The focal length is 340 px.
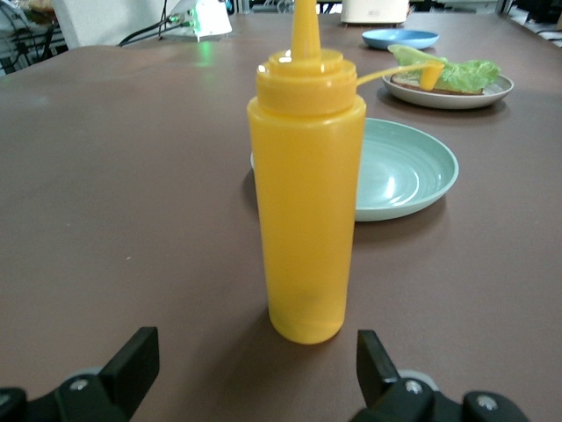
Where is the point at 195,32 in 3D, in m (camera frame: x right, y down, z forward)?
(-0.272, -0.555, 1.043)

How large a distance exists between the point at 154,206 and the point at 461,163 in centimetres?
32.2

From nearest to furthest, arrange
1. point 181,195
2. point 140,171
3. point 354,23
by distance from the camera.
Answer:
point 181,195, point 140,171, point 354,23

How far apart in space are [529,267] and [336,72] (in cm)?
22.2

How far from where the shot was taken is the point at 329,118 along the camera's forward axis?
117 mm

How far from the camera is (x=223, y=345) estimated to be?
0.649 ft

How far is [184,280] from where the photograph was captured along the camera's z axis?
0.240 metres

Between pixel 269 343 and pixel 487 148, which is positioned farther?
pixel 487 148

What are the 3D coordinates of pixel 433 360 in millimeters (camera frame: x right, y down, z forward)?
(83, 82, 186)

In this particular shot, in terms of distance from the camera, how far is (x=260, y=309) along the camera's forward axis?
8.59 inches

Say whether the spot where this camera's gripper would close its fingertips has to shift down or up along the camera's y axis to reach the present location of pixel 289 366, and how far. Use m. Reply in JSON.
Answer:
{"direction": "down", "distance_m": 0.024}

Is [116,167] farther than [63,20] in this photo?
No

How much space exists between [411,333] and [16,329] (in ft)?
0.797

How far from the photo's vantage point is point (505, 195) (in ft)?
1.035

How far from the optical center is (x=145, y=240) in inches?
10.91

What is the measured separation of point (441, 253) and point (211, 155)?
0.270 m

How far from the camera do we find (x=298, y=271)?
0.526ft

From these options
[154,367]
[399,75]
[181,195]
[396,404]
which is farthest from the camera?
[399,75]

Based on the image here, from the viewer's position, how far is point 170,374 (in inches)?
7.24

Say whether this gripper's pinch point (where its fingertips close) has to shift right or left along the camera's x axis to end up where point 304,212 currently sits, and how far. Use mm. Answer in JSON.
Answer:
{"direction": "right", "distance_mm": 19}

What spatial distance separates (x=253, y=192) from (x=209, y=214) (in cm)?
5.1

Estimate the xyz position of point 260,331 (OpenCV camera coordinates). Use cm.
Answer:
(-1.4, 7.2, 20.4)

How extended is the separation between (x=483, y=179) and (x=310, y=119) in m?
0.296

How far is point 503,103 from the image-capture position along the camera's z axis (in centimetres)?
52.4

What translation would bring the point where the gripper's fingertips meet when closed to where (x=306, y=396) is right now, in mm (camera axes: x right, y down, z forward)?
(22, 34, 9)

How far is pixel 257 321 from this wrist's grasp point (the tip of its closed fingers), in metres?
0.048

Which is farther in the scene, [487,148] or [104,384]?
[487,148]
